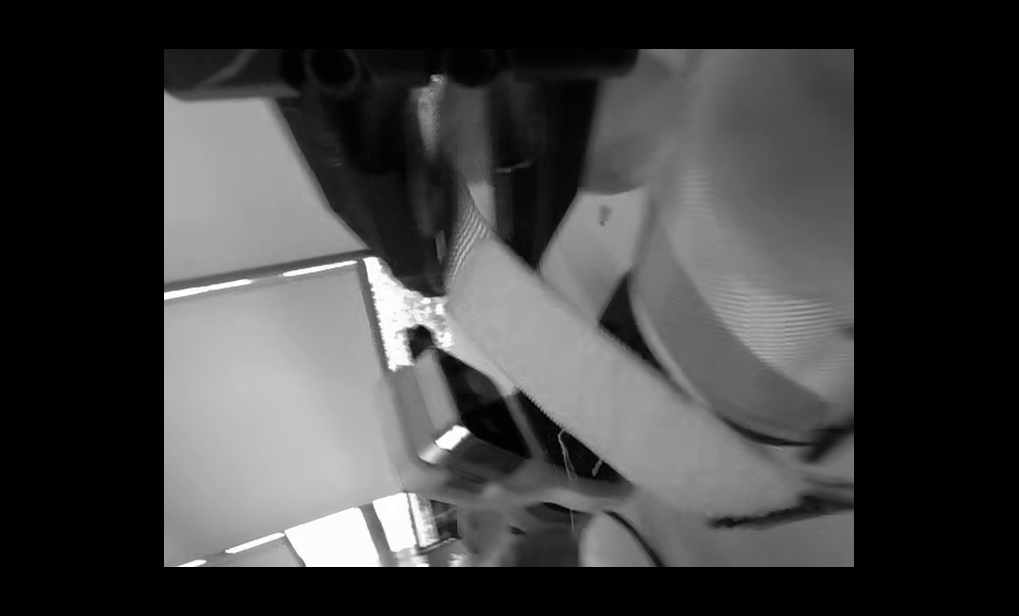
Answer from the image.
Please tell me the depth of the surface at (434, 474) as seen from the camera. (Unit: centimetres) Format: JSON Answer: {"value_cm": 11.2}
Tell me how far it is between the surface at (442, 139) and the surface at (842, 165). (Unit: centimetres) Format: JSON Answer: {"value_cm": 6.7}
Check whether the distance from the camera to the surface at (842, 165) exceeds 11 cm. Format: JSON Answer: {"value": false}
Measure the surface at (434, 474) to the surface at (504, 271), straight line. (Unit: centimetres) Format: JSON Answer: {"value_cm": 6.7}
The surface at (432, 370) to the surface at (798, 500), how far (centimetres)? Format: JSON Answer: {"value_cm": 9.4}
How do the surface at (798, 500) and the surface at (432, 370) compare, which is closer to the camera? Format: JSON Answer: {"value": "surface at (798, 500)"}
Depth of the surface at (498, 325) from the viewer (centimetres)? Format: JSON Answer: {"value_cm": 7.3}
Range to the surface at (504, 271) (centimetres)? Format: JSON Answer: {"value_cm": 7.2}
